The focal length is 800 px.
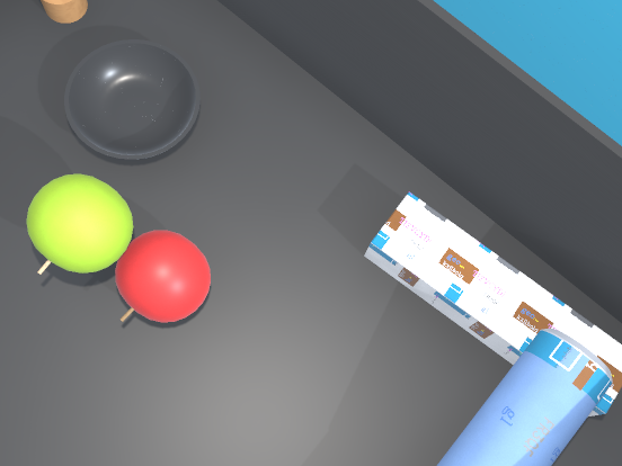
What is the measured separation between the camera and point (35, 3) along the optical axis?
1.972 ft

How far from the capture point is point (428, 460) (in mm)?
525

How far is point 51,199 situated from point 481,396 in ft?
0.999

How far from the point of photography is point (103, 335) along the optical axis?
53.5 centimetres

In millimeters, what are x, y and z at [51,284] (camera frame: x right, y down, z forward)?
(-172, 34, 543)

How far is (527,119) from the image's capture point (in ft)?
1.464

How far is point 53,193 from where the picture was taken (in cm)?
47.2

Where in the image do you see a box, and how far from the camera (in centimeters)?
(485, 290), 52.2 centimeters

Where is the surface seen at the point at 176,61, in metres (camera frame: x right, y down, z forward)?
(-0.095, -0.122, 0.571)

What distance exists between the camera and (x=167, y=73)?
58.1 cm

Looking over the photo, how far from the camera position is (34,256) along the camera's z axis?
547 millimetres

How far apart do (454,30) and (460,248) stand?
158 millimetres

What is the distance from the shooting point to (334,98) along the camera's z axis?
0.596 m

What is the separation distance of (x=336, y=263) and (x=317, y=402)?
0.315ft
